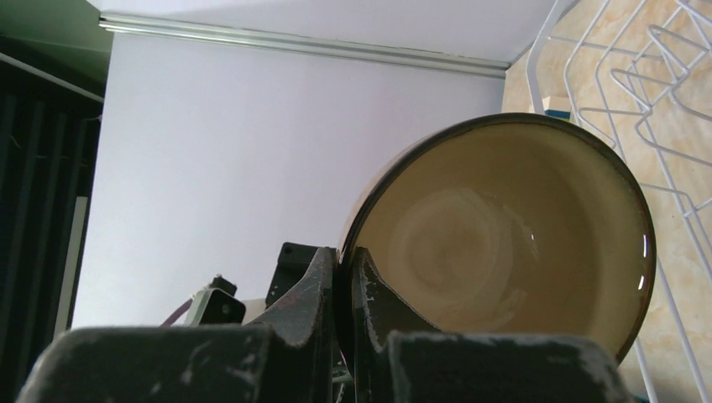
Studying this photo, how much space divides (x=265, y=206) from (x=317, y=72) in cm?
33.6

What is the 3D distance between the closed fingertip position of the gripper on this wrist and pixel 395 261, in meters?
0.025

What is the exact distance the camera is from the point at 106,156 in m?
0.865

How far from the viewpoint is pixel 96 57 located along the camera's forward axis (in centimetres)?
187.4

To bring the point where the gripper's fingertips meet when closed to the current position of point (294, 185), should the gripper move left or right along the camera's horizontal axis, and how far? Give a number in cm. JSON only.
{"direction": "left", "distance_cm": 14.1}

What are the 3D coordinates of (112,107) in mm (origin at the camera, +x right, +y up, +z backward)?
(-588, 234, -868)

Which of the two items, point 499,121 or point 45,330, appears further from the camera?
point 45,330

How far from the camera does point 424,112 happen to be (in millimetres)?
842

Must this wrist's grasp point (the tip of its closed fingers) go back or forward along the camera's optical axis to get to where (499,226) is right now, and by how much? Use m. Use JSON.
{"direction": "forward", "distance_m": 0.023}

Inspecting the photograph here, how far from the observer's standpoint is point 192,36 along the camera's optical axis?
85.0 centimetres

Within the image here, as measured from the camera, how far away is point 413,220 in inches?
6.42

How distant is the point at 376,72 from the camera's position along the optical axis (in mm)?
847

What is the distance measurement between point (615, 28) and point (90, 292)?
112.1 centimetres

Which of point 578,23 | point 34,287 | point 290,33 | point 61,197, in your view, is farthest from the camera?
point 61,197

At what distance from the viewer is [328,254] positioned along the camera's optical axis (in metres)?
0.131

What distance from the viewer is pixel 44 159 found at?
2.119 m

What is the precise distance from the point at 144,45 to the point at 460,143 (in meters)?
0.974

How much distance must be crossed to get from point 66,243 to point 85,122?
0.777m

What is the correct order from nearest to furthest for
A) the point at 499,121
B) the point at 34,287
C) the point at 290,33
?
the point at 499,121 < the point at 290,33 < the point at 34,287

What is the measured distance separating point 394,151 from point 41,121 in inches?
89.59

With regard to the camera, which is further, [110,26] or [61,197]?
[61,197]

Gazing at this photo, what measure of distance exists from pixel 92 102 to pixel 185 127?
195.0 centimetres

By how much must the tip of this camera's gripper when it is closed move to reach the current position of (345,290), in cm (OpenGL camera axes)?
(0.1, -0.7, 3.4)

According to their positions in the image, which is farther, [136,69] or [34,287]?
[34,287]

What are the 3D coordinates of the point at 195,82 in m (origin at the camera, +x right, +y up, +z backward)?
(-0.385, 0.290, -0.861)

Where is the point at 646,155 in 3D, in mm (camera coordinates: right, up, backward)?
(285, 47, -352)

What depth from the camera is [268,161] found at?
2.792 feet
